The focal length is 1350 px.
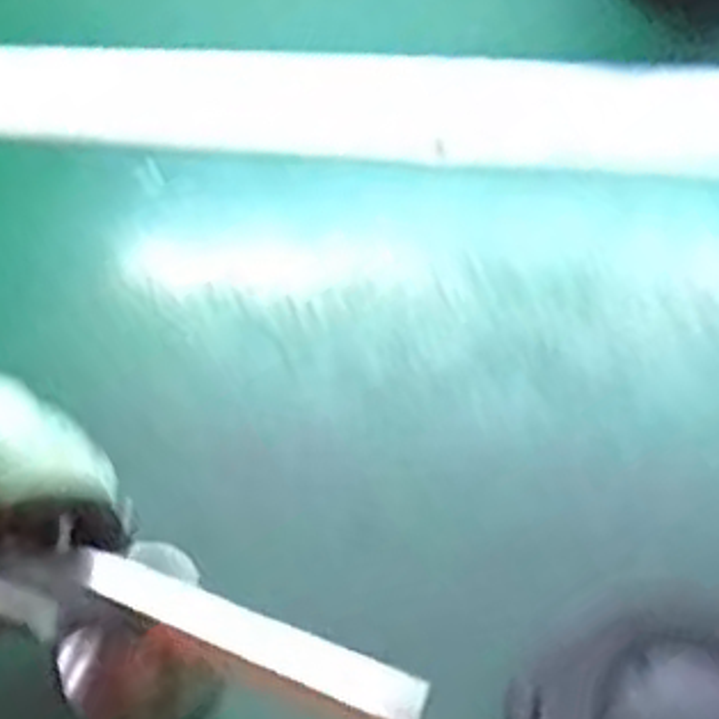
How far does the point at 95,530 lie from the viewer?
1.533 ft

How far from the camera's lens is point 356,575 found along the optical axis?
53.1 centimetres

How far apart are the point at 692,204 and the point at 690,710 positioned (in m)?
0.234

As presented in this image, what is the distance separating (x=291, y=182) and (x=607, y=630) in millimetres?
246

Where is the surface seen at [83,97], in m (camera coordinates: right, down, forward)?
(-0.128, -0.122, 0.621)

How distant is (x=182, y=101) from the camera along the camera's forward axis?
2.039ft

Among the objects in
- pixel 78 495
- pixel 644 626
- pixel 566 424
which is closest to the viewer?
pixel 78 495

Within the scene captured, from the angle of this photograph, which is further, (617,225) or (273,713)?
(617,225)

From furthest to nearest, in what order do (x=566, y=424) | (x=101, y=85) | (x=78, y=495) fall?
(x=101, y=85) > (x=566, y=424) > (x=78, y=495)

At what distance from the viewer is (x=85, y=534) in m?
0.466

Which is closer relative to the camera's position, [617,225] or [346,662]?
[346,662]

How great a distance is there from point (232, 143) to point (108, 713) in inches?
10.43

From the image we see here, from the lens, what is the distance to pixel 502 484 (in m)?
0.548

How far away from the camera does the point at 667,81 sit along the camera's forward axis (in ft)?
2.067

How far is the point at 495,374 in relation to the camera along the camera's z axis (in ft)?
1.886

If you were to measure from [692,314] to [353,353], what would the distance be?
0.147 metres

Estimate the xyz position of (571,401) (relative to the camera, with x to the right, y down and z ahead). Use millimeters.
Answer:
(88, 18, 568)

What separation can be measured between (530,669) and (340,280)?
19.1cm

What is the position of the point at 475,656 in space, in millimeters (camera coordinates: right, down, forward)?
(43, 111, 509)

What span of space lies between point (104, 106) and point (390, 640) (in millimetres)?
279

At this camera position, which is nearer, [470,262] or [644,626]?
[644,626]

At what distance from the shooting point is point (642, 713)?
494 mm

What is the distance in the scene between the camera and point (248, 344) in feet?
1.942
